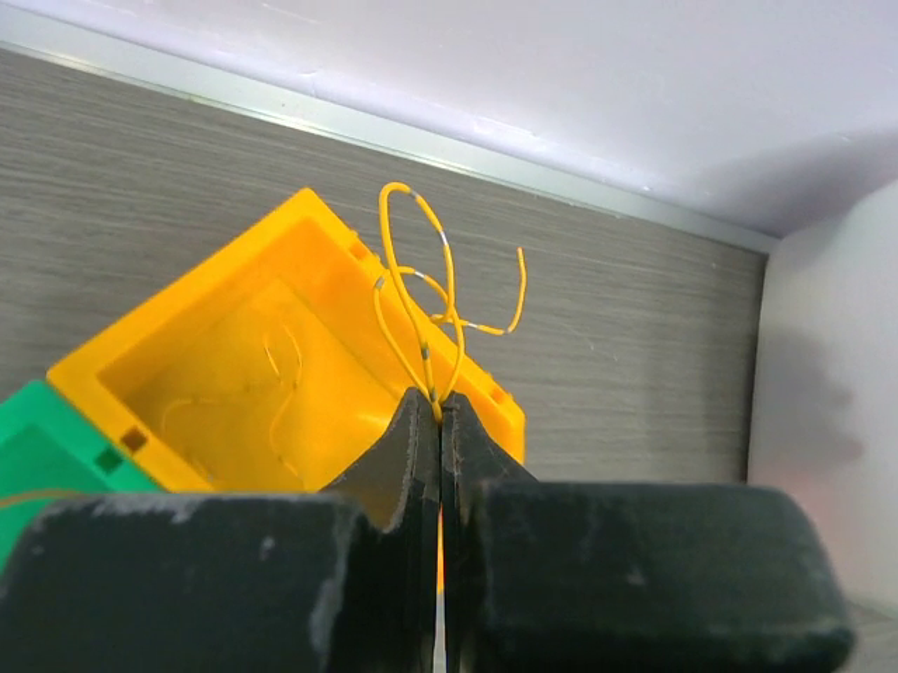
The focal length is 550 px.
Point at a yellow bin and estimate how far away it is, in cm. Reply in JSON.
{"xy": [254, 377], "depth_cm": 27.6}
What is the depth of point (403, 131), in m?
0.36
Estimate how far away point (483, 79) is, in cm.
33.7
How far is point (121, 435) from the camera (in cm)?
18.1
